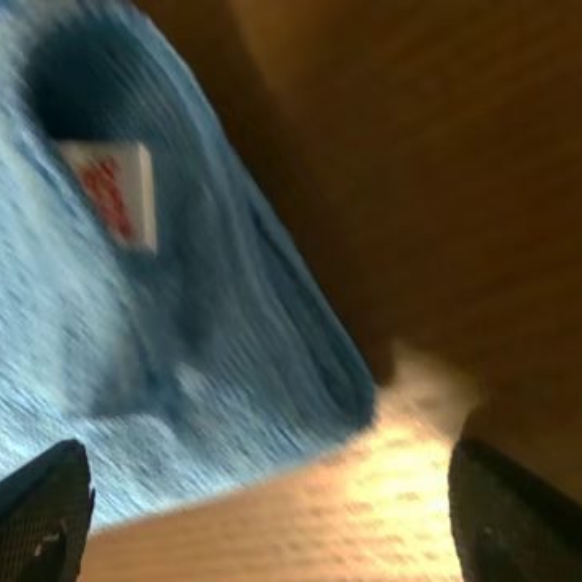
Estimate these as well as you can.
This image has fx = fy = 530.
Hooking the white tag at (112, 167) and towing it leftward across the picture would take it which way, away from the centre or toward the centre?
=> away from the centre
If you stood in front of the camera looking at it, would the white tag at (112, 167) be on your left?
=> no
